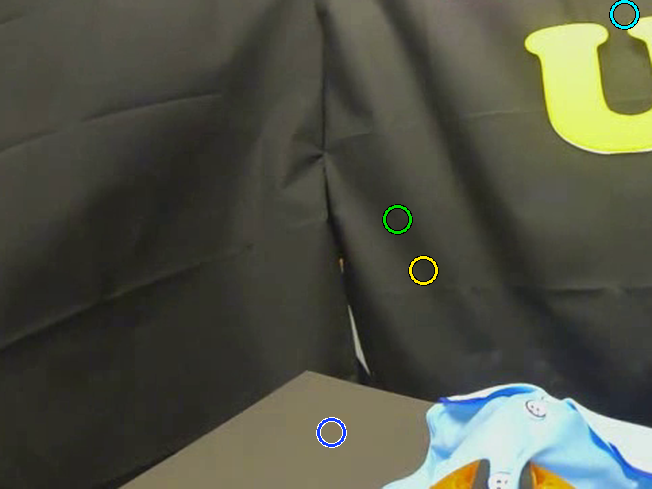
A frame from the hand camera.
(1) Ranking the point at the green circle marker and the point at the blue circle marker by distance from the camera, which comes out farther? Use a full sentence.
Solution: Of the point at the green circle marker and the point at the blue circle marker, the one sitting further away is the point at the green circle marker.
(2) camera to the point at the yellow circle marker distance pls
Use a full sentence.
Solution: Measured from the camera, the point at the yellow circle marker is 0.976 m away.
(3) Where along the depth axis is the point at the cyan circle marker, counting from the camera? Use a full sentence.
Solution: The distance between the lens and the point at the cyan circle marker is 0.614 m.
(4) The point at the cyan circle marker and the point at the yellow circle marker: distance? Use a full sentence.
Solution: The vector from the point at the cyan circle marker to the point at the yellow circle marker has a length of 0.773 m.
